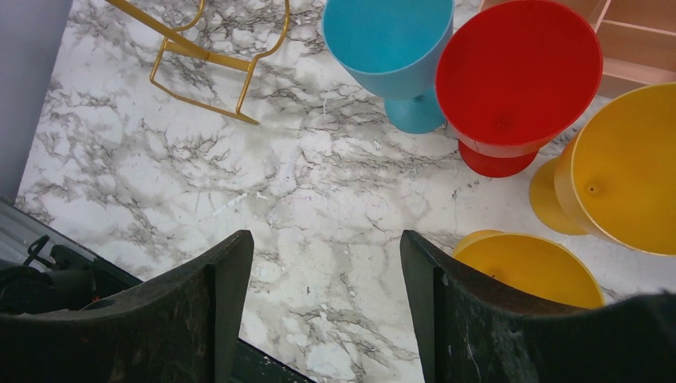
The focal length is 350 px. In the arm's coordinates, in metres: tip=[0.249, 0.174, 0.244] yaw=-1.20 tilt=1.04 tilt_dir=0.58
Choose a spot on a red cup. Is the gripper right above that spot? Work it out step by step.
Red cup: pixel (518, 72)
Where the gripper would land: (413, 237)
Gap right in the picture ≈ 0.093 m
Gap up in the picture ≈ 0.104 m
Picture right, in the arm's axes = (cos(yaw), sin(yaw)) = (cos(-1.20), sin(-1.20)) = (0.362, -0.932)
Picture up, in the arm's axes = (-sin(yaw), cos(yaw)) = (0.932, 0.362)
Move = gap right × picture right + gap up × picture up = 0.093 × (0.362, -0.932) + 0.104 × (0.932, 0.362) = (0.131, -0.049) m
New position = tip + move = (0.249, 0.174) + (0.131, -0.049) = (0.380, 0.125) m
Distance to move = √(0.131² + (-0.049)²) = 0.140 m
Lined up (within 0.02 m)? 0.140 ≥ 0.02, so no
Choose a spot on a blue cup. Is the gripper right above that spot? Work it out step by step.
Blue cup: pixel (391, 48)
Where the gripper would land: (413, 237)
Gap right in the picture ≈ 0.005 m (as if seen from straight overhead; perspective puts the point's pixel left of the landing spot)
Gap up in the picture ≈ 0.155 m
Picture right, in the arm's axes = (cos(yaw), sin(yaw)) = (cos(-1.20), sin(-1.20)) = (0.362, -0.932)
Picture up, in the arm's axes = (-sin(yaw), cos(yaw)) = (0.932, 0.362)
Move = gap right × picture right + gap up × picture up = 0.005 × (0.362, -0.932) + 0.155 × (0.932, 0.362) = (0.146, 0.051) m
New position = tip + move = (0.249, 0.174) + (0.146, 0.051) = (0.395, 0.225) m
Distance to move = √(0.146² + 0.051²) = 0.155 m
Lined up (within 0.02 m)? 0.155 ≥ 0.02, so no
